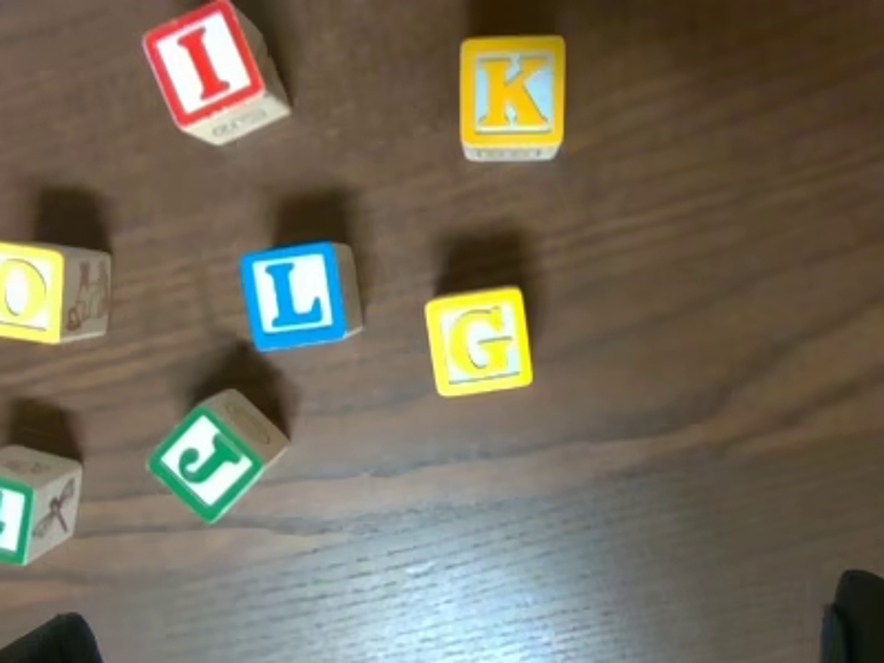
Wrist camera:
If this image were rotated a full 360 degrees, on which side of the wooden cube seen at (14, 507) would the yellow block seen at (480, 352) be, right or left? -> right
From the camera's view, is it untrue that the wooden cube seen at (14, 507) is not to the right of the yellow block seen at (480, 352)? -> no
